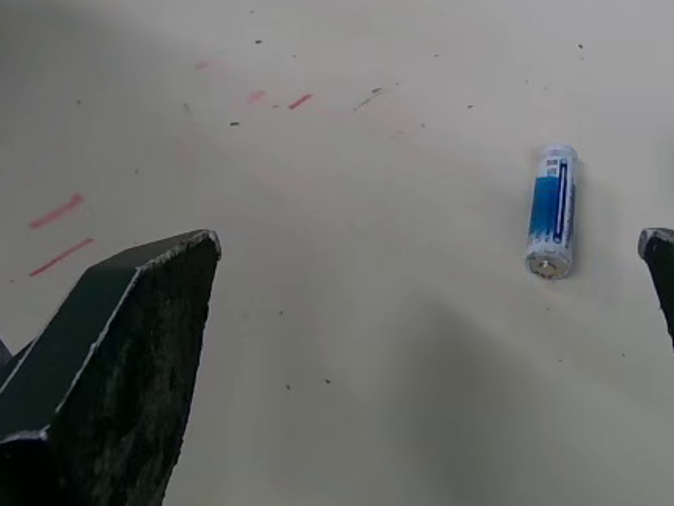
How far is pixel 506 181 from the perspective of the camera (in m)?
0.21

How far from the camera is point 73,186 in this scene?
0.767ft

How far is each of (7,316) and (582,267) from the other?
0.590 feet

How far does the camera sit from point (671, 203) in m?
0.20

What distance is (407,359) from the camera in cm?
17.1

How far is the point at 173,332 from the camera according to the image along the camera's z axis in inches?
3.26

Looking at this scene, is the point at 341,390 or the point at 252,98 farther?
the point at 252,98

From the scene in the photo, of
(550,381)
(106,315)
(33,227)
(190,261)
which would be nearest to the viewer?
(106,315)

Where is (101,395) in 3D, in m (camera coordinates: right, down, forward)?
(-0.024, 0.014, 0.064)

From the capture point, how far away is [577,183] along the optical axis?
8.15 inches

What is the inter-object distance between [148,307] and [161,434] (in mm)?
16

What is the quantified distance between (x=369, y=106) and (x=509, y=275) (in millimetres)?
95

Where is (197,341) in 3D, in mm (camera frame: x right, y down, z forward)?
(-21, 13, 94)

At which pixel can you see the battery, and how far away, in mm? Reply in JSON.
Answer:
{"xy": [552, 211], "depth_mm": 182}

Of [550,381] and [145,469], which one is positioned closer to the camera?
[145,469]

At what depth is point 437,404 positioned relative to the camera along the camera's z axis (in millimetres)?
161

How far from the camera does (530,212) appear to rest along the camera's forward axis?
201 millimetres
